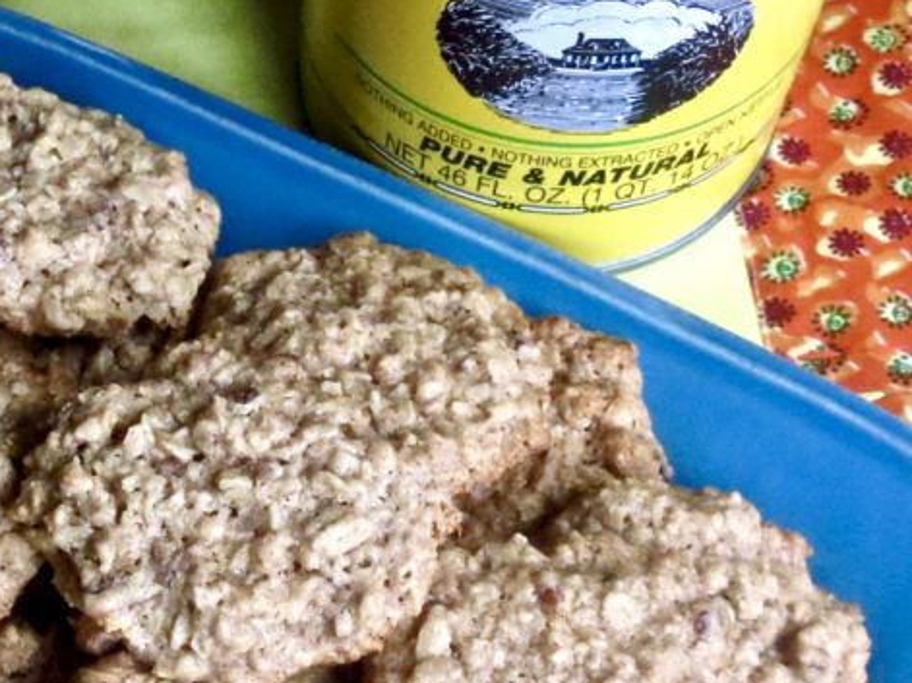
Query: Depth estimate for the stack of oatmeal cookies, please. Measure in metres. Digits only.
Result: 0.429
